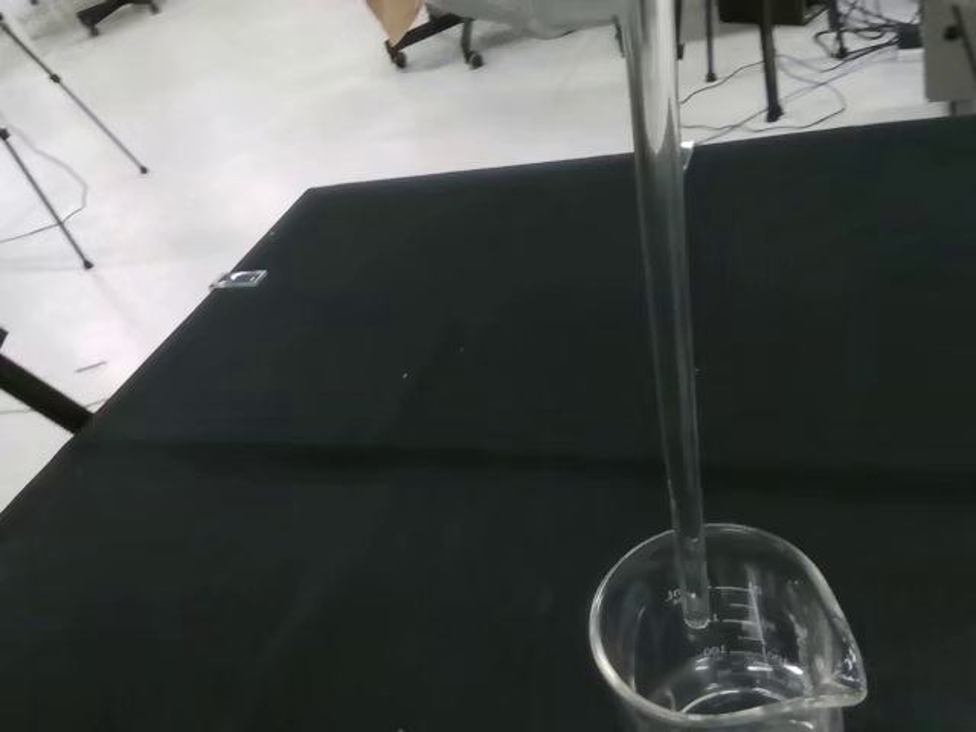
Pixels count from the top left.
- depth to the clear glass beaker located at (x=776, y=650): 30.3 centimeters.
